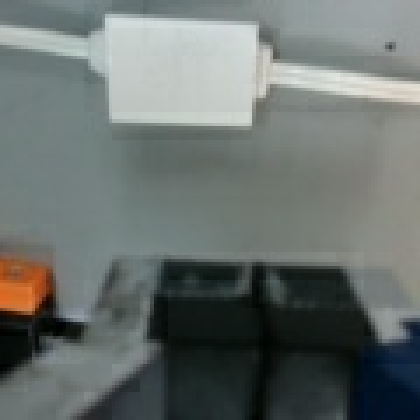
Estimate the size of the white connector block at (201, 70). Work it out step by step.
Physical size ≈ 4.5 cm
Edge pixels: (106, 70), (257, 70)
Size in the image = 257 - 106 = 151 px
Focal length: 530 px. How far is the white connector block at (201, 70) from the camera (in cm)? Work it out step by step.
Distance from the camera = focal length × physical size / size in the image = 530 × 4.5 / 151 = 15.8 cm
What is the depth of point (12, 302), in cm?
21.7
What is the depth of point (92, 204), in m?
0.210
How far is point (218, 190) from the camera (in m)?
0.200
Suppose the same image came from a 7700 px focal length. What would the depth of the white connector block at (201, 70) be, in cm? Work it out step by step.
Distance from the camera = focal length × physical size / size in the image = 7700 × 4.5 / 151 = 229.5 cm
